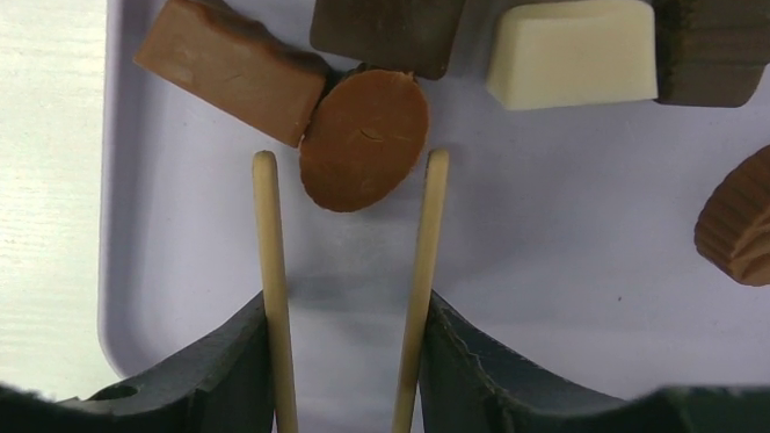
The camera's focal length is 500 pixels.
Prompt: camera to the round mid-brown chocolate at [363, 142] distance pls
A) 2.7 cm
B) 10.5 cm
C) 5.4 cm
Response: B)

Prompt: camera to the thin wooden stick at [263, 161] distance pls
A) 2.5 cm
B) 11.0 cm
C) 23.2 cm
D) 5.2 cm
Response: B)

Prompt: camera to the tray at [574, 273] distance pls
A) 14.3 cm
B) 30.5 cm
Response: A)

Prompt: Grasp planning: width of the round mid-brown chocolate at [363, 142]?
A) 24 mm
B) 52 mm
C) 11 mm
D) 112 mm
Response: A)

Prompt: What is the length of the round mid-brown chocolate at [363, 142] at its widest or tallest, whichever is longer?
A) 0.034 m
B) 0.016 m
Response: A)

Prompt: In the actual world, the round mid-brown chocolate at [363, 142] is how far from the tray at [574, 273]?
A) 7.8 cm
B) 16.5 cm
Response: A)

